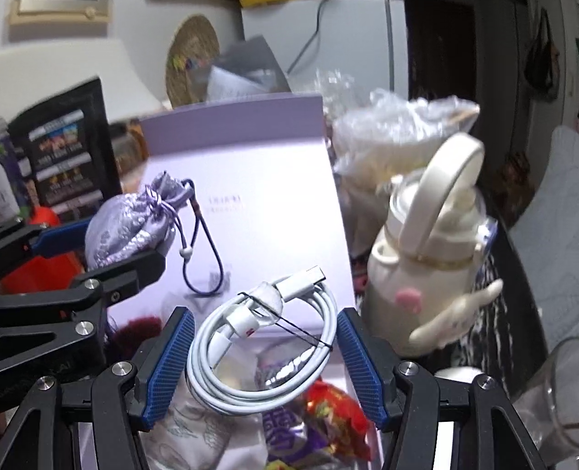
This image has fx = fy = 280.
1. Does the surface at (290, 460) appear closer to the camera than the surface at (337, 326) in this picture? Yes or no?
No
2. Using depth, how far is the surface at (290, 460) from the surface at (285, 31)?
Going straight from the surface at (290, 460) to the surface at (285, 31) covers 37.6 inches.
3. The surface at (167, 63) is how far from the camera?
Along the camera's viewing axis, the surface at (167, 63) is 15.9 inches out.
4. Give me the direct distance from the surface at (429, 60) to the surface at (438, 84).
Straight-line distance, the surface at (429, 60) to the surface at (438, 84): 12.4 inches.
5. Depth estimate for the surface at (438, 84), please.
From the lens, the surface at (438, 84) is about 107.9 inches away.
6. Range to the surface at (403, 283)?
The estimated depth of the surface at (403, 283) from the camera is 7.6 inches.
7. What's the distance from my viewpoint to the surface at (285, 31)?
The surface at (285, 31) sits 27.7 inches from the camera.
